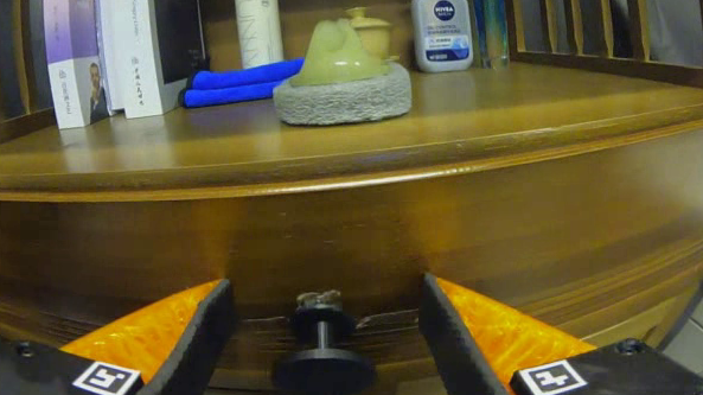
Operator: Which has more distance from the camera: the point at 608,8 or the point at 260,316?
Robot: point at 608,8
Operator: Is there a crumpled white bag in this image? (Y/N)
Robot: N
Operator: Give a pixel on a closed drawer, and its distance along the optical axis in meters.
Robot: 337,248, 0.14 meters
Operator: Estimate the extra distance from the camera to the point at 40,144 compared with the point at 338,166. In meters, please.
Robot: 0.07
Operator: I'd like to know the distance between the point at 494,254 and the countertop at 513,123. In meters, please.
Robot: 0.06
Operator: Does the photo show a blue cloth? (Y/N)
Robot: Y
